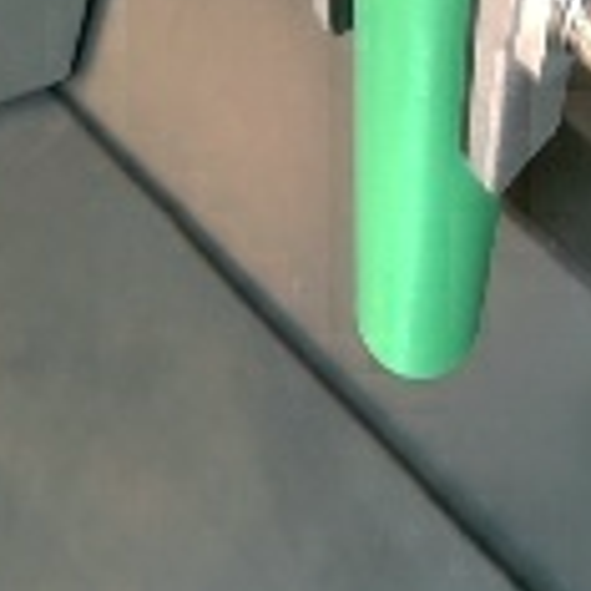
Camera-to-surface at (512, 330) range? Report lengths in meters. Return JSON.
=> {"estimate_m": 0.345}
What's the distance from my viewpoint to the surface at (346, 234)? Report lengths in meters. Return JSON.
=> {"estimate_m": 0.382}
In the actual world, the surface at (47, 63) is how far from the surface at (416, 563)? Report lengths in meters. Return JSON.
=> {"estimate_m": 0.280}
Judging by depth only, is the surface at (108, 553) nearer to the viewer than the surface at (47, 63)? Return JSON.
=> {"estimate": true}
